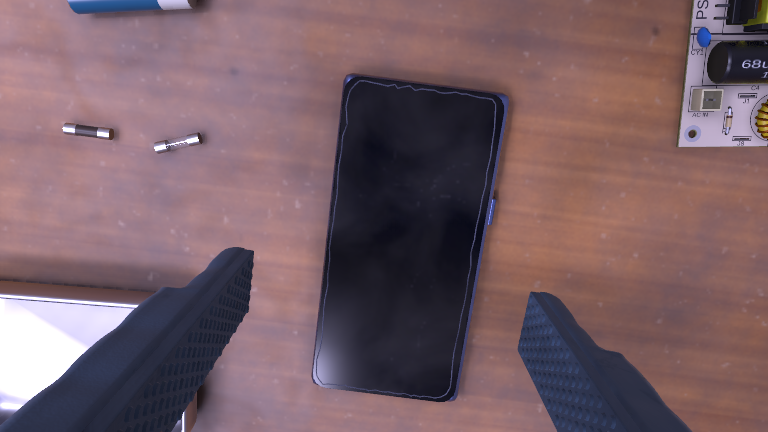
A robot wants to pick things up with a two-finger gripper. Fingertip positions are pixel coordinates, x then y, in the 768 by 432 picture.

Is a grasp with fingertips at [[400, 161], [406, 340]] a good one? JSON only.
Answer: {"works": false, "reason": "too_narrow"}

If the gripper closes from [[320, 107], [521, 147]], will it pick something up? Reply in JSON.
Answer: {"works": false, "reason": "off_balance"}

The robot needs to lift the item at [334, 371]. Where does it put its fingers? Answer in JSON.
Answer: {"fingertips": [[308, 233], [502, 257]]}

